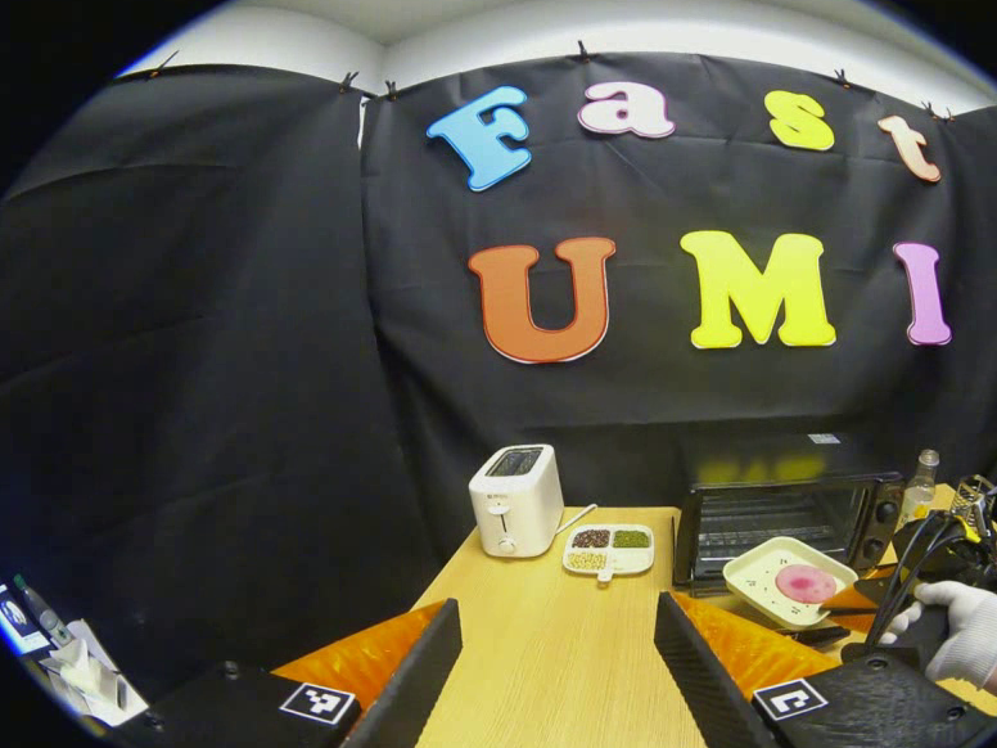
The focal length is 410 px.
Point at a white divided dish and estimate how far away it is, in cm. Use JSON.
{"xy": [596, 559], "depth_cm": 62.3}
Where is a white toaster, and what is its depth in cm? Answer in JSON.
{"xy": [517, 498], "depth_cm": 62.8}
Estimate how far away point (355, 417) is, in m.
0.77
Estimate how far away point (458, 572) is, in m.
0.63
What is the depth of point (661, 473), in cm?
85.9
